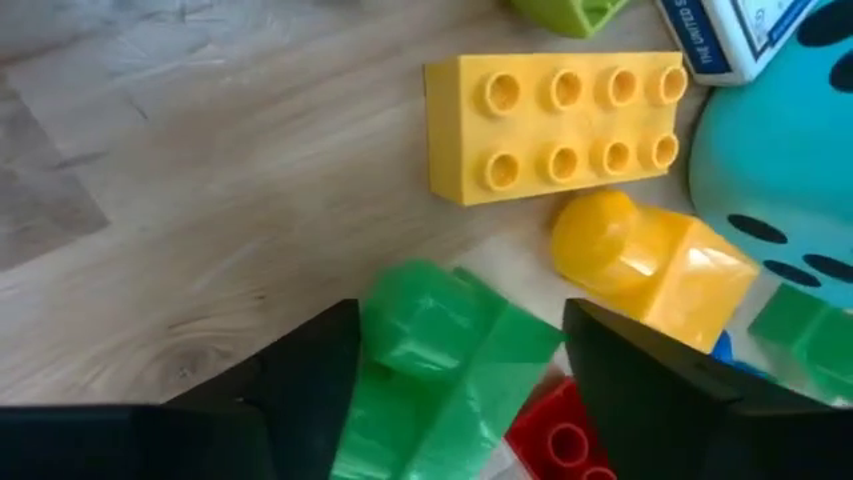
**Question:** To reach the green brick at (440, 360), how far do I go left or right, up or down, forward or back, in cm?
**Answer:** 0.8 cm to the left, 0.0 cm down and 1.8 cm back

